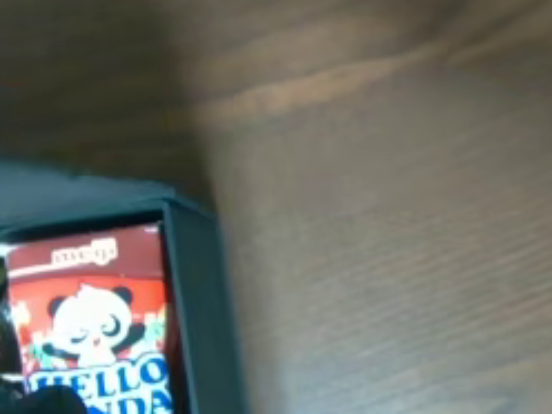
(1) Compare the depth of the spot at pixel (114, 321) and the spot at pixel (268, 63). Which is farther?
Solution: The spot at pixel (268, 63).
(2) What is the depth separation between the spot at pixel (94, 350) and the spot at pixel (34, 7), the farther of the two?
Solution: 11.5 centimetres.
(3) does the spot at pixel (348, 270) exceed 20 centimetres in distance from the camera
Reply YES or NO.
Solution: YES.
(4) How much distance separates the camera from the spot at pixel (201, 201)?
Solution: 39.8 centimetres.
